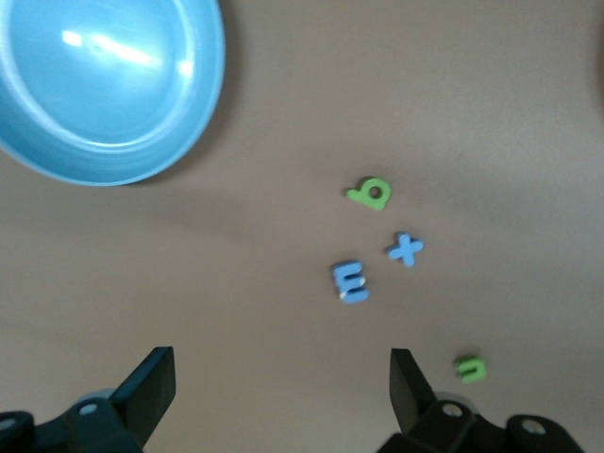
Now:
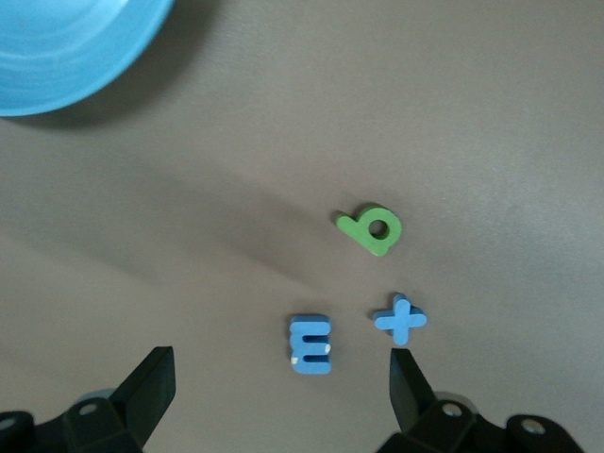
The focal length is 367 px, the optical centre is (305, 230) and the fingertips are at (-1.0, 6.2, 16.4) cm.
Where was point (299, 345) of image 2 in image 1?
[342, 284]
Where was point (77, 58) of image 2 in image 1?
[167, 132]
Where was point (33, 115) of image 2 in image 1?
[144, 179]
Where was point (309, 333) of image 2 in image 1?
[347, 274]
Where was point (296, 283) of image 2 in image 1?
[330, 243]
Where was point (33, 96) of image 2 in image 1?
[141, 166]
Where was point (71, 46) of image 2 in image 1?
[159, 127]
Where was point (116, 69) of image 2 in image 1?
[195, 133]
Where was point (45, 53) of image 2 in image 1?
[143, 136]
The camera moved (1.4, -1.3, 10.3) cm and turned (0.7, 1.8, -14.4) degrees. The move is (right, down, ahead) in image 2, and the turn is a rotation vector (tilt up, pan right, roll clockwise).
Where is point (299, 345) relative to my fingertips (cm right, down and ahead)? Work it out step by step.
Same point in image 1: (342, 284)
Lens distortion: small
Corrected for the turn = (342, 284) rotated by (-0.7, -1.8, 14.4) degrees = (315, 294)
Parallax in y = 294 - 345 = -51 px
Pixels from centre = 294 - 230 = 64 px
Depth = (focal length * move down - pixels from centre * move ahead) / parallax = (367 * (-1.3) - 64 * 10.3) / (-51) = (-477.1 - 659.2) / (-51) = -1136.3 / (-51) = 22.3 cm
Right of the camera = (x - centre x) * depth / focal length = (299 - 305) * 22.3 / 367 = -0.4 cm
Down from the camera = (y - centre y) * depth / focal length = (345 - 230) * 22.3 / 367 = 7.0 cm
From the fingertips = (right, down, depth) - fingertips = (-0.4, 7.0, 22.3) - (-1.0, 6.2, 16.4) = (0.6, 0.8, 5.9) cm
Between the fingers? no
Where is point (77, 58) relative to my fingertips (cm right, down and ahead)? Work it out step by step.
Same point in image 1: (167, 132)
Lens distortion: small
Corrected for the turn = (167, 132) rotated by (-0.7, -1.8, 14.4) degrees = (183, 103)
Parallax in x = 183 - 77 = 106 px
Pixels from centre = 183 - 305 = -122 px
Depth = (focal length * move right - pixels from centre * move ahead) / parallax = (367 * 1.4 - (-122) * 10.3) / 106 = (513.8 - (-1256.6)) / 106 = 1770.4 / 106 = 16.7 cm
Right of the camera ≈ -10.5 cm
Down from the camera ≈ -8.0 cm
From the fingertips = (right, down, depth) - fingertips = (-10.5, -8.0, 16.7) - (-1.0, 6.2, 16.4) = (-9.5, -14.2, 0.3) cm
Between the fingers? no
